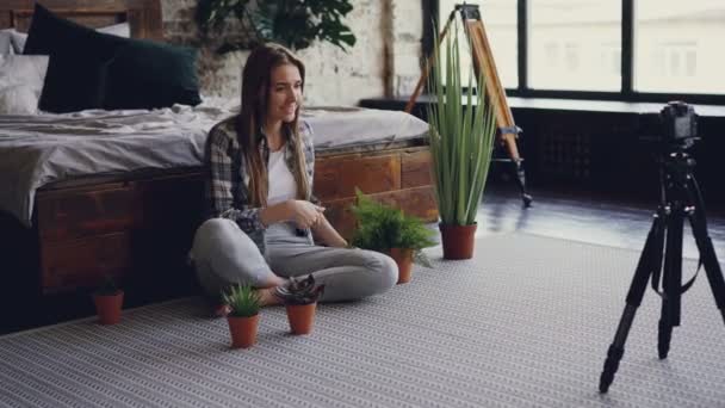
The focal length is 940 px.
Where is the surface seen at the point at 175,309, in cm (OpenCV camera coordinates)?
(-68, 38, 343)

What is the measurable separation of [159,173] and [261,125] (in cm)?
51

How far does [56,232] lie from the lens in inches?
131

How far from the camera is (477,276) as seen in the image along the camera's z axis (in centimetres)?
375

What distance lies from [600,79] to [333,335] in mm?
4042

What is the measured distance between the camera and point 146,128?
3930 mm

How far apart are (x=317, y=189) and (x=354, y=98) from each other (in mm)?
3297

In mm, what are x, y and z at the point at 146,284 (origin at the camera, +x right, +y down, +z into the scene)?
(-836, 311, 3648)

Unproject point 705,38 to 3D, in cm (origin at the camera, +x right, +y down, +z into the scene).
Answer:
(213, -103, 588)

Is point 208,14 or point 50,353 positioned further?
point 208,14

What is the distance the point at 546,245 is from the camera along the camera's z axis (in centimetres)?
427

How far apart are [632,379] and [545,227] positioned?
223 centimetres

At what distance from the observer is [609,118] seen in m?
5.67

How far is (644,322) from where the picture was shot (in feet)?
10.00

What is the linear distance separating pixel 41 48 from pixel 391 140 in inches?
76.3

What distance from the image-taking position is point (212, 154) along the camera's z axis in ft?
10.9

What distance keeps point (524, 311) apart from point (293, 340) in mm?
810

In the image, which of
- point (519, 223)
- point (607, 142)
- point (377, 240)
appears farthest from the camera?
point (607, 142)

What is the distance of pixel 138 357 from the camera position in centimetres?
290

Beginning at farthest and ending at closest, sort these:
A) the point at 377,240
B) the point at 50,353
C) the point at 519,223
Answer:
the point at 519,223
the point at 377,240
the point at 50,353

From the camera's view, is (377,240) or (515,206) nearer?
(377,240)

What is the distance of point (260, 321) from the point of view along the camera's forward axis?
126 inches

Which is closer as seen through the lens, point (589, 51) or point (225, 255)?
point (225, 255)
